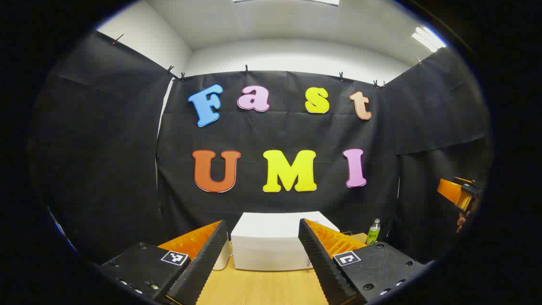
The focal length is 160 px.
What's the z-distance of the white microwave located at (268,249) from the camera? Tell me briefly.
Approximately 44.1 cm.
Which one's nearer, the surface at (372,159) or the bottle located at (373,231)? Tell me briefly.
The bottle located at (373,231).
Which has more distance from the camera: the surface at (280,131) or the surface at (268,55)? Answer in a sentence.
It would be the surface at (268,55).
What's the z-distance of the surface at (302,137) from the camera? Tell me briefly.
Maybe 100.5 cm.
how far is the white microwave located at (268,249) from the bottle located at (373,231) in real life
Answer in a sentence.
I get 54.4 cm.
